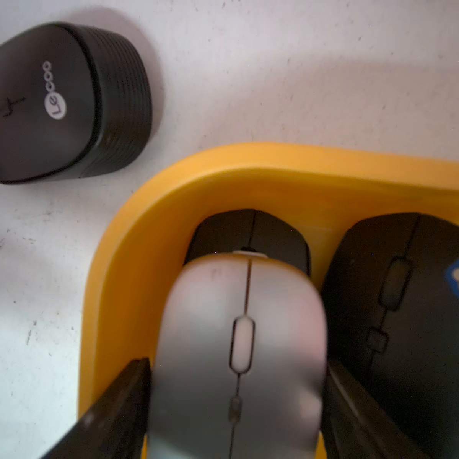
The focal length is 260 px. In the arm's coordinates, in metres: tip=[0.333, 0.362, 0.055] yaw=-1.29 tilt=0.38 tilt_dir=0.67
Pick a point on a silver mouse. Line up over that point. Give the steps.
Silver mouse: pixel (242, 346)
Going straight down, the gripper lands at: (241, 375)
Offset right in the image ≈ 0.002 m
Offset up in the image ≈ 0.020 m
Image right, in the arm's axes = (cos(yaw), sin(yaw)) = (cos(-1.29), sin(-1.29)) = (0.277, -0.961)
Image up, in the arm's axes = (-sin(yaw), cos(yaw)) = (0.961, 0.277)
Move = offset right · image right + offset up · image up = 0.002 · (0.277, -0.961) + 0.020 · (0.961, 0.277) = (0.020, 0.004) m
Goal = tip + move = (0.333, 0.362) + (0.020, 0.004) = (0.353, 0.366) m
Length of the move = √(0.020² + 0.004²) = 0.02040 m
Lined up already (within 0.02 m)? 0.02040 ≥ 0.02, so no
